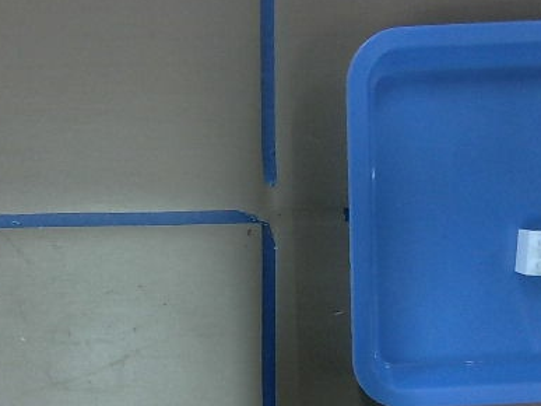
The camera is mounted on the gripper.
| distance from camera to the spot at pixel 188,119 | 47.6 centimeters |
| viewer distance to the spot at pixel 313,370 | 48.8 centimeters |
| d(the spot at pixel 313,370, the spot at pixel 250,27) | 25.7 centimeters |
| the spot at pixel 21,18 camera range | 46.6 centimeters |
